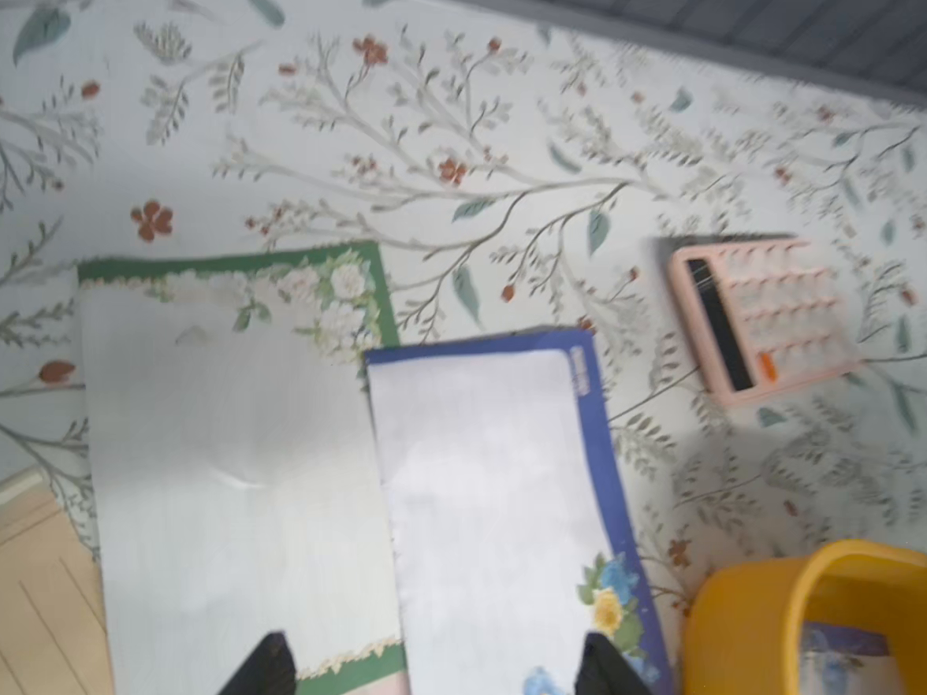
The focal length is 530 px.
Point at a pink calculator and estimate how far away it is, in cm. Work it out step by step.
Position in the image: (756, 291)
Opposite edges: (740, 243), (787, 388)
Span in pixels = √((787 - 740)² + (388 - 243)²) = 152 px
Real span ≈ 8.5 cm
Depth = focal length × real span / span in pixels = 530 × 8.5 / 152 = 29.6 cm
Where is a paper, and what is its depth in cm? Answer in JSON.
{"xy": [519, 574], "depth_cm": 23.2}
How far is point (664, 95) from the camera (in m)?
0.357
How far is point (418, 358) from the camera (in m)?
0.245
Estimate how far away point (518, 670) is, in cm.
22.1
